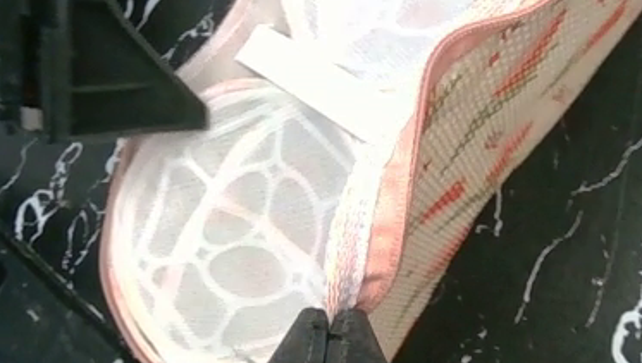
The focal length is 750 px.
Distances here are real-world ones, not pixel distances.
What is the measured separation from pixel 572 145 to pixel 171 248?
7.95 inches

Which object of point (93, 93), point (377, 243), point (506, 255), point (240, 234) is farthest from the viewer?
point (240, 234)

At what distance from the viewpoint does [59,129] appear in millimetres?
333

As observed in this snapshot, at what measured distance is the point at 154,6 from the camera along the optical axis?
1.513 ft

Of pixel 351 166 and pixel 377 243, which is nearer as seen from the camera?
pixel 377 243

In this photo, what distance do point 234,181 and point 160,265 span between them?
0.057 m

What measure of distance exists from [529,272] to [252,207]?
0.141 meters

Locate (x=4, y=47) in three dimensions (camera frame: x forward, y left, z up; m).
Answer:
(0.312, 0.127, 0.053)

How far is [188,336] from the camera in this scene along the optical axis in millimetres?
363

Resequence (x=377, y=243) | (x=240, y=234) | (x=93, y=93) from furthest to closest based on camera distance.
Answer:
1. (x=240, y=234)
2. (x=93, y=93)
3. (x=377, y=243)

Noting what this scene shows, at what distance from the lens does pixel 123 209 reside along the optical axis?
39.8 centimetres

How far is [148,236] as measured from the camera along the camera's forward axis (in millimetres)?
389

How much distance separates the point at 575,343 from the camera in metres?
0.295

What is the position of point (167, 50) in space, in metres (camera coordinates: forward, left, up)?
(0.446, 0.088, 0.075)

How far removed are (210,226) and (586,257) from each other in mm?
184

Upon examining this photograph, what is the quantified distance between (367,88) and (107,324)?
20.2 centimetres

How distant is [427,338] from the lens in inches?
12.85

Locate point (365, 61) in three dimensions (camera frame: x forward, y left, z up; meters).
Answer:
(0.358, -0.022, 0.057)

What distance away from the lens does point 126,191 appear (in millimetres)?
400

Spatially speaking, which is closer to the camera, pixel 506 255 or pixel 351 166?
pixel 506 255

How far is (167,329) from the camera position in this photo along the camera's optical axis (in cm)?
36.8

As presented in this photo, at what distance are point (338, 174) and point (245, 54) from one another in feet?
0.277

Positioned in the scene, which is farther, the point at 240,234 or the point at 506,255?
the point at 240,234
